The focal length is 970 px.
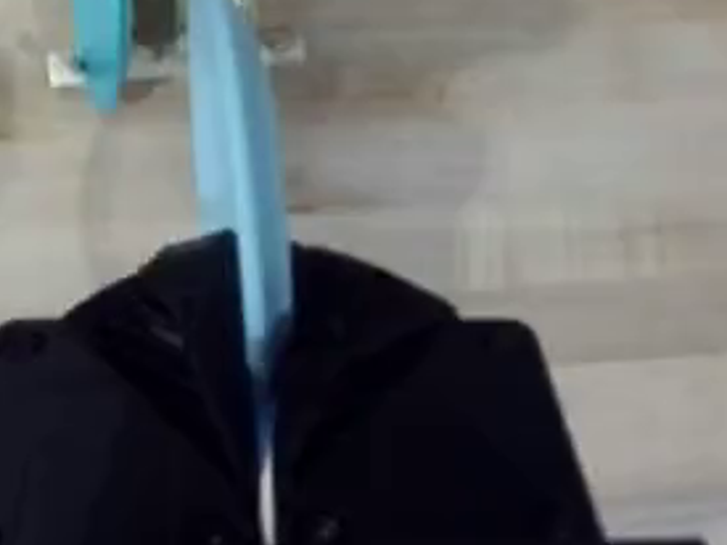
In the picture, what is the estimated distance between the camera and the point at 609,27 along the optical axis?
528 mm

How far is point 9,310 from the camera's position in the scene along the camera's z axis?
0.47 meters

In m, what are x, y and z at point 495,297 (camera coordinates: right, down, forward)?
(0.069, 0.013, 0.533)

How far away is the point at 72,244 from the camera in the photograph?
476mm

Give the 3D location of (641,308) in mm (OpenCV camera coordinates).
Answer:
(150, 18, 554)

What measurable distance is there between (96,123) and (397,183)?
159 millimetres

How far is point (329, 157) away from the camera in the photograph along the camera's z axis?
1.645 feet

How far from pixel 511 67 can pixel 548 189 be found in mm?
68

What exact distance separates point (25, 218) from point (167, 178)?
0.07 meters

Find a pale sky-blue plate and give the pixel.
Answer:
[241,162]

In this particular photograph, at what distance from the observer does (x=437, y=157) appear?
0.52 m

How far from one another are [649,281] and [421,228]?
0.13 meters

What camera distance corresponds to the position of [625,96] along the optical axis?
21.06 inches

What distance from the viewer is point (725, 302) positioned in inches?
22.24

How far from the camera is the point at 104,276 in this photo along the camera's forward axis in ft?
1.58

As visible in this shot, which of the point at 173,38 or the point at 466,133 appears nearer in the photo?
the point at 173,38
